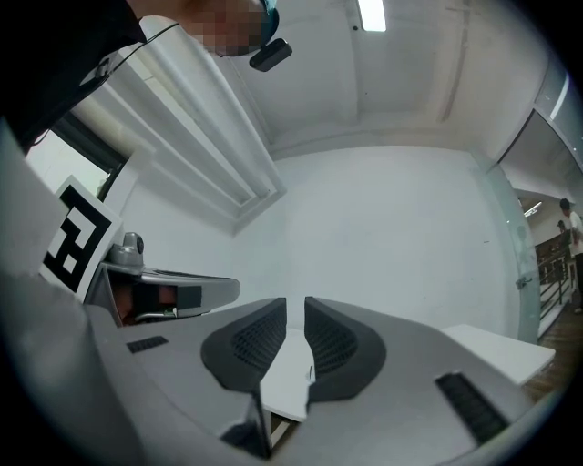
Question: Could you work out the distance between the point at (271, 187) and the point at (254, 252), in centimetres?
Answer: 60.5

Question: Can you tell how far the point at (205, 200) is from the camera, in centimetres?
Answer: 90.8

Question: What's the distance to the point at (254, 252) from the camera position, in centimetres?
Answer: 108.4

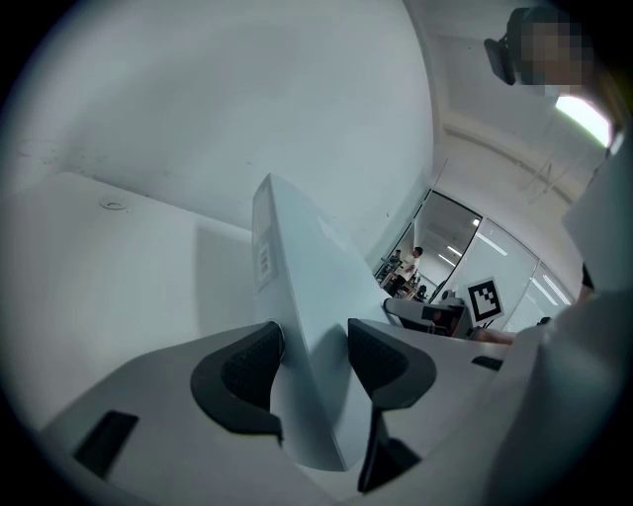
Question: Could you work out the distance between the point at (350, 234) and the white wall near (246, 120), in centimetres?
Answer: 89.9

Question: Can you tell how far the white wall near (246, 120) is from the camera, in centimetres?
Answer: 32.1

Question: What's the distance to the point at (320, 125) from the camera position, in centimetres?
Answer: 46.1

